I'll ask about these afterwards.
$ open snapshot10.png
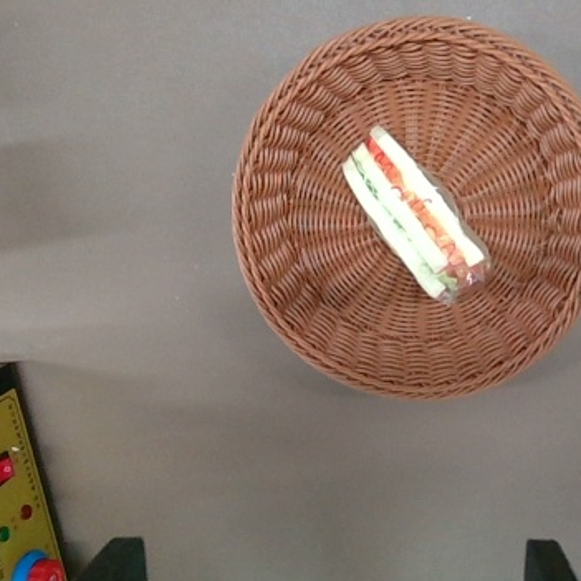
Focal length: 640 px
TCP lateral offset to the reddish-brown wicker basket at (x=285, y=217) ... 0.074 metres left
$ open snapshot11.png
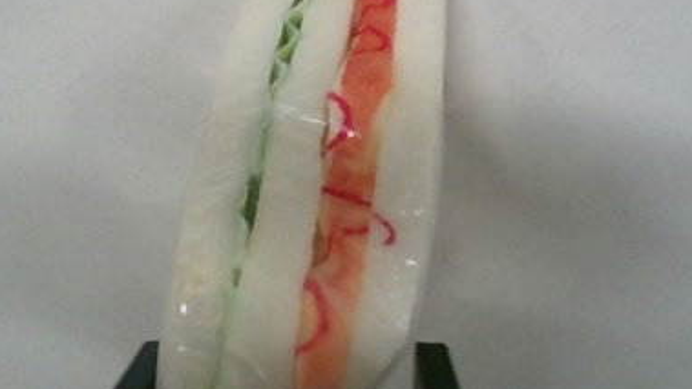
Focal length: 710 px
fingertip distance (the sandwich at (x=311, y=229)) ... 0.049 metres
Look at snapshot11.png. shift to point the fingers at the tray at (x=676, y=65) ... 0.102 metres right; 0.069 metres up
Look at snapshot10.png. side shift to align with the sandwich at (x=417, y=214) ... 0.035 metres right
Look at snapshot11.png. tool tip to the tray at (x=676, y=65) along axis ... 0.042 metres
